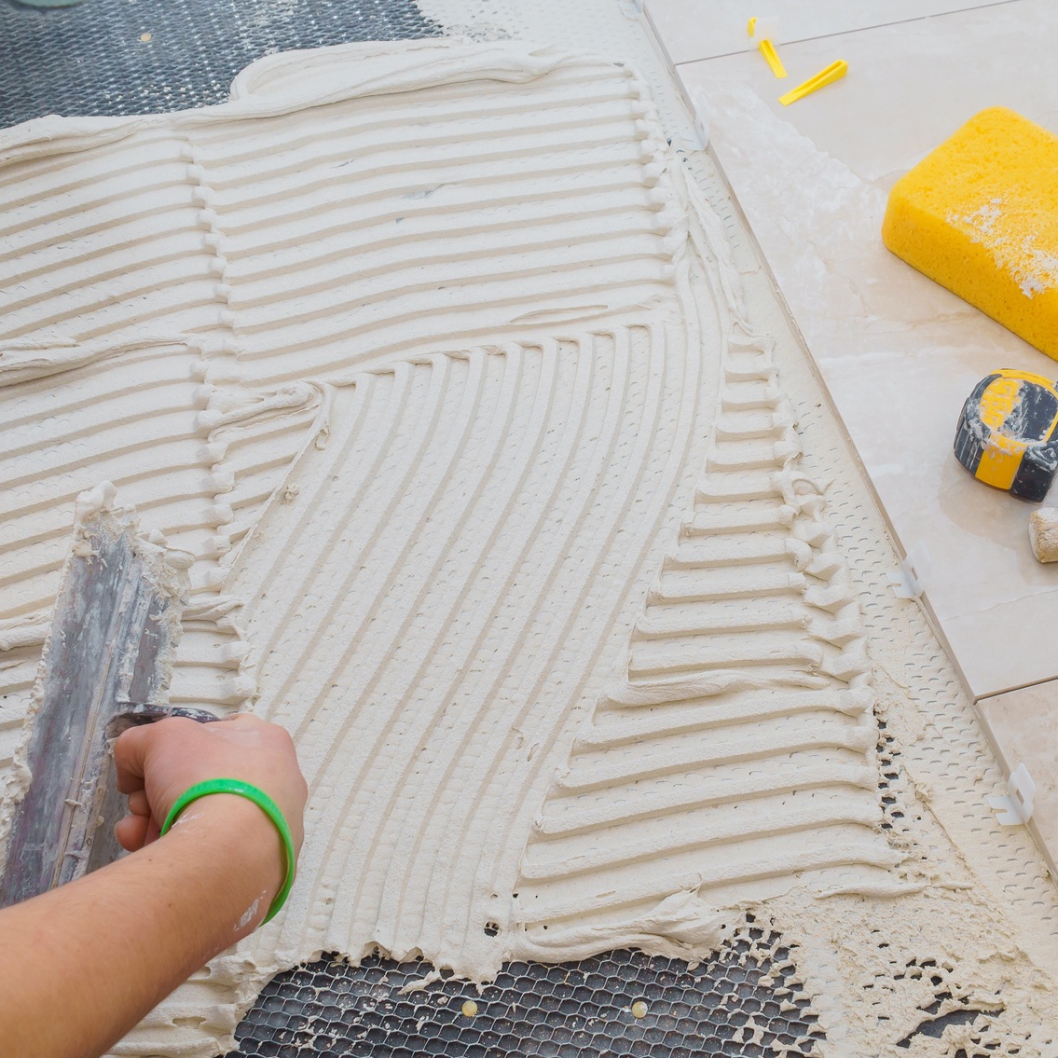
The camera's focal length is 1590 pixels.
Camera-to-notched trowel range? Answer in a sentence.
The distance from the camera to the notched trowel is 888 millimeters.

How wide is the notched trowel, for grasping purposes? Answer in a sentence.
The notched trowel is roughly 99 millimeters across.

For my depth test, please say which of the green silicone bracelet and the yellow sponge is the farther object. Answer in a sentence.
Of the pair the green silicone bracelet and the yellow sponge, the one farther out is the yellow sponge.

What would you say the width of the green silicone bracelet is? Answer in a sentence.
The green silicone bracelet measures 59 millimeters across.

